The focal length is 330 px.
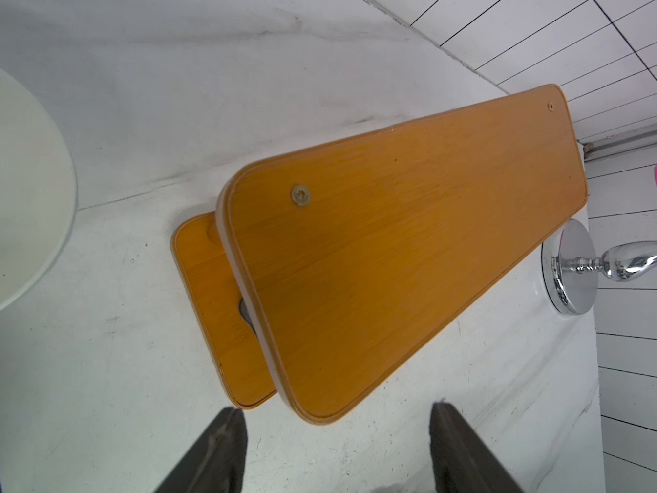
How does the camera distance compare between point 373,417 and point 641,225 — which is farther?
point 641,225

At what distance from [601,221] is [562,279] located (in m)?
0.273

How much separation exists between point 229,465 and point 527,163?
230mm

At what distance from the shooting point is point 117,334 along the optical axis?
20.9cm

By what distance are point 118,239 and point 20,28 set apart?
0.130 m

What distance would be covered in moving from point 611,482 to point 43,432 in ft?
2.756

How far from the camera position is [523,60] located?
0.460 m

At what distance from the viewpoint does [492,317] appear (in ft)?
1.389

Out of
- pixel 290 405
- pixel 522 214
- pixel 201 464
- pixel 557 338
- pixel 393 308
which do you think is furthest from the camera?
pixel 557 338

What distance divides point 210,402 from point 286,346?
0.506 feet

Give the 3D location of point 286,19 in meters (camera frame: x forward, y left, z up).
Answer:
(0.296, 0.038, 0.197)

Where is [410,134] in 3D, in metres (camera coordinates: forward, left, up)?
(0.160, -0.041, 0.052)

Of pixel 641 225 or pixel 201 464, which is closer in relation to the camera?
pixel 201 464

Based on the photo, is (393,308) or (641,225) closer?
(393,308)

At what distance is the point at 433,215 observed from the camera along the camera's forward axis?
164 millimetres

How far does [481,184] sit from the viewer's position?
18.8 centimetres

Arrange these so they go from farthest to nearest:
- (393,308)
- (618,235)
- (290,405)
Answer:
(618,235)
(393,308)
(290,405)

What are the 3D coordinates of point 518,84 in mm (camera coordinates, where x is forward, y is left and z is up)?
(508, -299, 239)

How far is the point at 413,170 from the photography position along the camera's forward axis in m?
0.159

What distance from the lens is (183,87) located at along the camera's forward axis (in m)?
0.241

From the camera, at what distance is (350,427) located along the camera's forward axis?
29.7 centimetres

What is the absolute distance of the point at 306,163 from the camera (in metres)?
0.127

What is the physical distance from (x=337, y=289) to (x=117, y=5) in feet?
0.806
